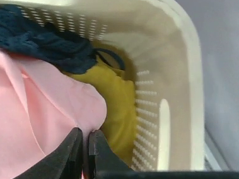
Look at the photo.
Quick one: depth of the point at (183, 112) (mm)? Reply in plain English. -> Somewhere near 195mm.
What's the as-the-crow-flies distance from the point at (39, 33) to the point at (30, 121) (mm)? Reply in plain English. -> I get 74mm.
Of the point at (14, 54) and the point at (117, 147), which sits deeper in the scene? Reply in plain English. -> The point at (117, 147) is further away.
